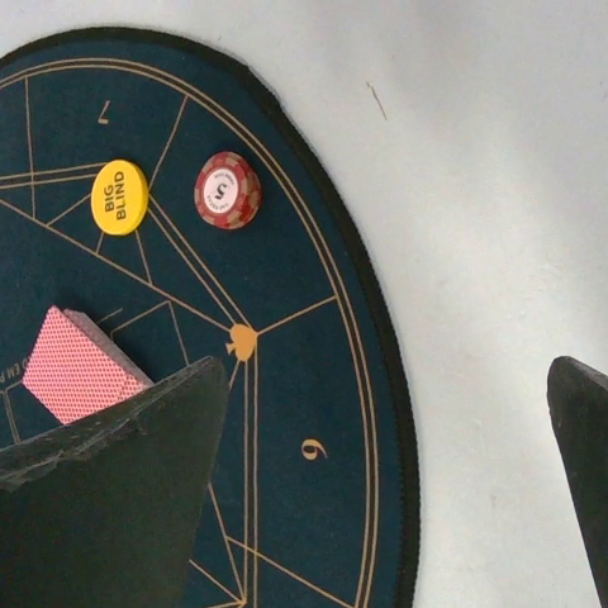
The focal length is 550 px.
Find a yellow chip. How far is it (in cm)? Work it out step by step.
Location: (119, 189)
Edges: (119, 160), (119, 234)
Apparent span = 234 - 160 = 74 px
Real span ≈ 5.0 cm
Distance = focal length × real span / apparent span = 550 × 5.0 / 74 = 37.2 cm
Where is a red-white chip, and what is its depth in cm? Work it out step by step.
Location: (227, 183)
Edges: (227, 152), (227, 228)
Apparent span = 228 - 152 = 76 px
Real span ≈ 4.4 cm
Distance = focal length × real span / apparent span = 550 × 4.4 / 76 = 31.8 cm
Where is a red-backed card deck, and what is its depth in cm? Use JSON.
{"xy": [81, 376], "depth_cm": 36.2}
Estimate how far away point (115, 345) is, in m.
0.37
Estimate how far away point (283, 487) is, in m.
0.31
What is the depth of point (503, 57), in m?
0.27
